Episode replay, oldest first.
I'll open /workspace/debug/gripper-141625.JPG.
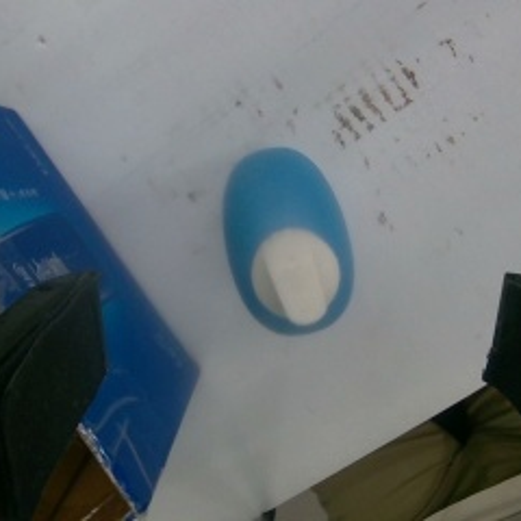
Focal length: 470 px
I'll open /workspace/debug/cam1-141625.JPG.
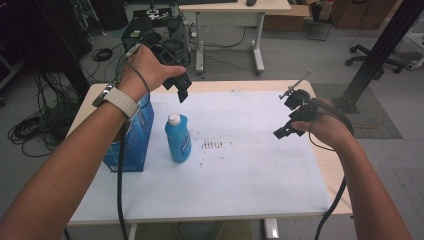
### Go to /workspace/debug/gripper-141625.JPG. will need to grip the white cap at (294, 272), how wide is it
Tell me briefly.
Around 3.4 cm across.

